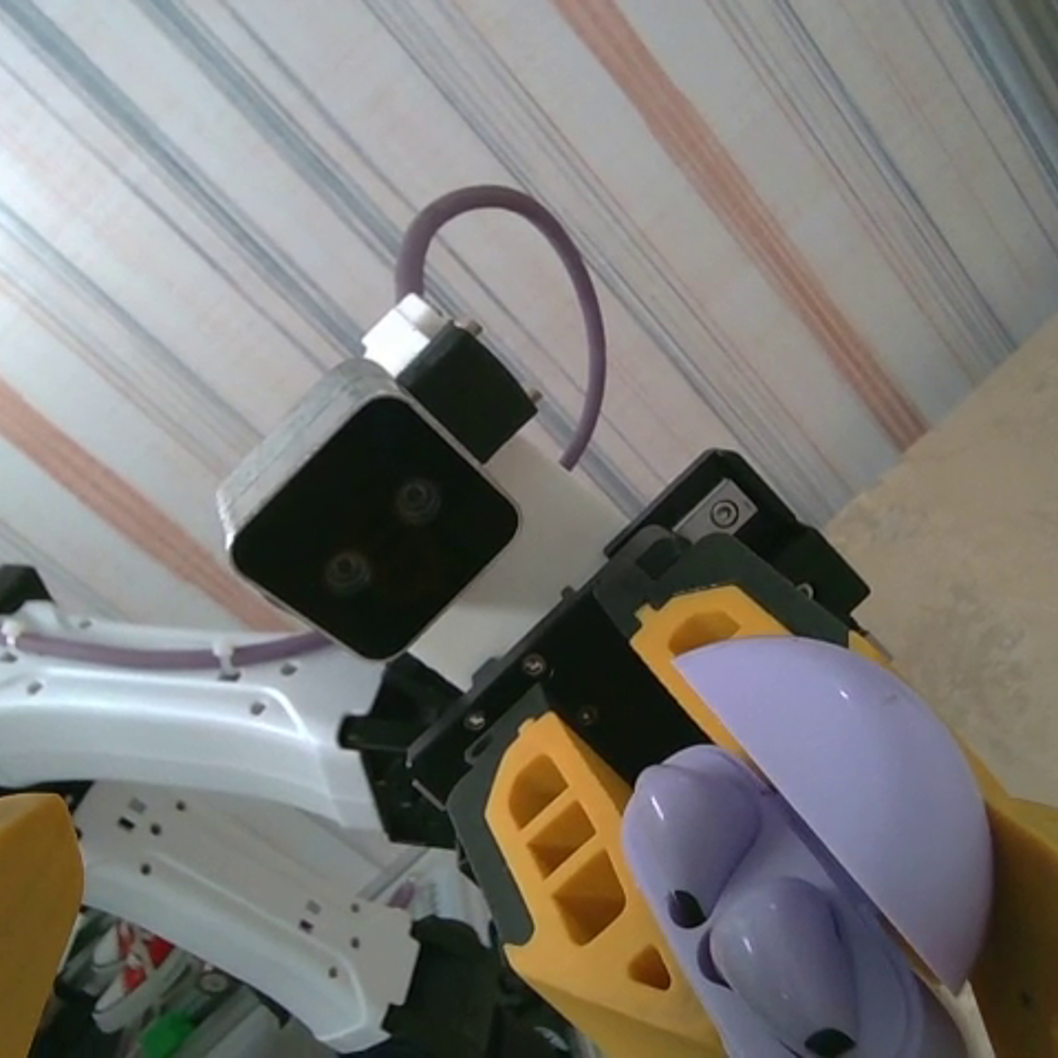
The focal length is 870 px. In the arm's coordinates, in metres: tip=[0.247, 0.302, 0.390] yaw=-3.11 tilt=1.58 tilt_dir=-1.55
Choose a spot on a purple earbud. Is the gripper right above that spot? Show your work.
Purple earbud: pixel (781, 953)
Where the gripper would land: (666, 971)
Gap right in the image ≈ 0.020 m
Gap up in the image ≈ -0.015 m (measured in the arm's xy plane; from this camera angle, the point appears above the landing spot)
Image right, in the arm's axes = (cos(yaw), sin(yaw)) = (cos(-3.11), sin(-3.11)) = (-1.000, -0.032)
Image up, in the arm's axes = (-sin(yaw), cos(yaw)) = (0.032, -1.000)
Move = gap right × image right + gap up × image up = 0.020 × (-1.000, -0.032) + (-0.015) × (0.032, -1.000) = (-0.020, 0.014) m
Goal = tip + move = (0.247, 0.302) + (-0.020, 0.014) = (0.227, 0.316) m
Distance to move = √((-0.020)² + 0.014²) = 0.024 m
Lined up (within 0.02 m)? 0.024 ≥ 0.02, so no
